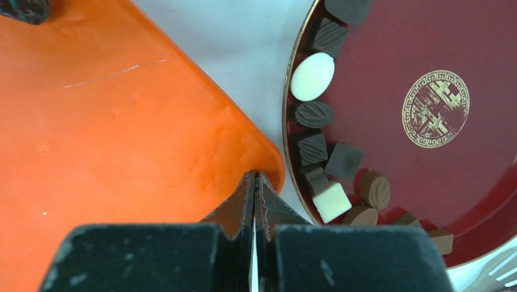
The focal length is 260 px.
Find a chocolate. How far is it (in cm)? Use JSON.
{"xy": [341, 167], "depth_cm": 21.2}
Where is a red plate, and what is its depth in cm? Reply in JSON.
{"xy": [420, 97], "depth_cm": 23.1}
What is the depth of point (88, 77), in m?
0.13
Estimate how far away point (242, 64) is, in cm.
20.2
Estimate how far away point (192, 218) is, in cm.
15.5
